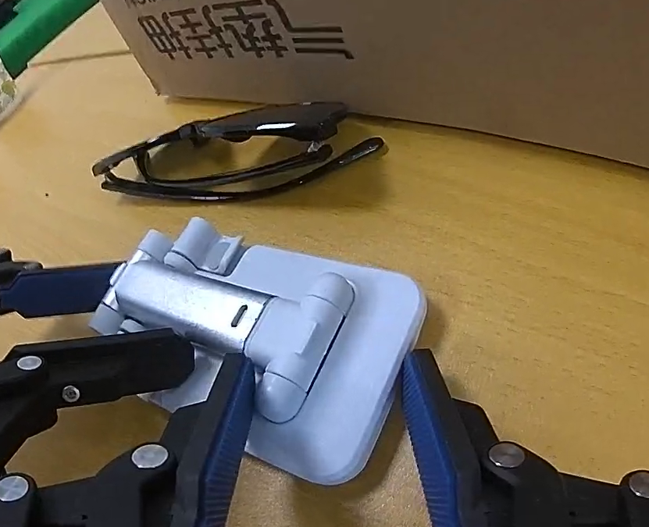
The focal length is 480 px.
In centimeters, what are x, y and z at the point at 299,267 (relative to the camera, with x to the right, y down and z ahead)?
(-0.8, 0.1, 14.8)

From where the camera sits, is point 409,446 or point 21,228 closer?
point 409,446

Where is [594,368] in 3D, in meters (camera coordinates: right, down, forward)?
(0.071, 0.028, 0.112)

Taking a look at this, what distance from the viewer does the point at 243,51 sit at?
0.20 meters

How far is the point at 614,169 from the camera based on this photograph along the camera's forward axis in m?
0.14

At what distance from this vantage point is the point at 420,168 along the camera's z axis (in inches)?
6.86

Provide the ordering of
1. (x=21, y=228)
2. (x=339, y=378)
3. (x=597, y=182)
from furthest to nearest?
(x=21, y=228), (x=597, y=182), (x=339, y=378)

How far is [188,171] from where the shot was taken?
227 millimetres

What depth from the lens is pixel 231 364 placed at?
11.2cm

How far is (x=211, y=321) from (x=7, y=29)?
1.43 m

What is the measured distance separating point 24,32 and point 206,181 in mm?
1028

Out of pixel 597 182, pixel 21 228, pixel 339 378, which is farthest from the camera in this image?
pixel 21 228

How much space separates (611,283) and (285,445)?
0.331 ft

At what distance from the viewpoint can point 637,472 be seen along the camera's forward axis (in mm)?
67

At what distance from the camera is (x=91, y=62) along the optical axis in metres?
0.42

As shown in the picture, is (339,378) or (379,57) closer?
(339,378)

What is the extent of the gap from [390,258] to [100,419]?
0.389 feet

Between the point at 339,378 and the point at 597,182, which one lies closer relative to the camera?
the point at 339,378

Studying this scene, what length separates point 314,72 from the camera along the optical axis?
7.28 inches

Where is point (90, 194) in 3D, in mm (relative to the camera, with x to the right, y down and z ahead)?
(-134, -38, 253)

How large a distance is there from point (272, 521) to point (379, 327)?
61 millimetres

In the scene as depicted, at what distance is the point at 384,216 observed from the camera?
167 millimetres

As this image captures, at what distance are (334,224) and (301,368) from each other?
7.0cm
